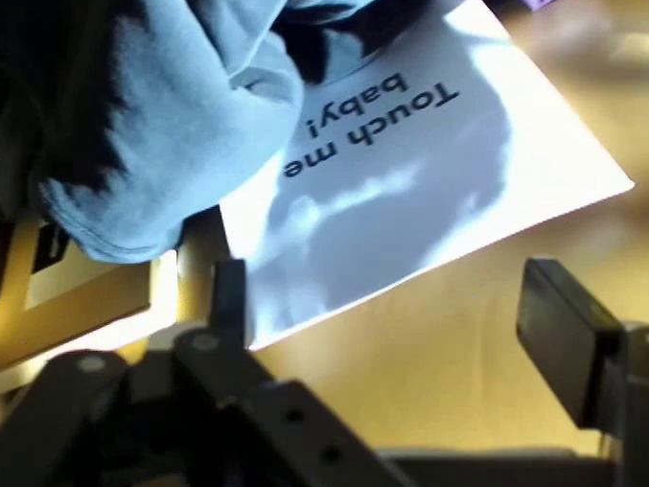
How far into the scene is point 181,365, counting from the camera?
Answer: Around 116 millimeters
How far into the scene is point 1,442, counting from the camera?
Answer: Around 93 millimeters
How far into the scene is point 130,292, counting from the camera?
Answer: Around 499 millimeters
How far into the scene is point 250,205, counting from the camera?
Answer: Around 492 millimeters
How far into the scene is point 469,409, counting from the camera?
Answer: Around 395 millimeters
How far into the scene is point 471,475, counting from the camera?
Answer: Around 96 millimeters
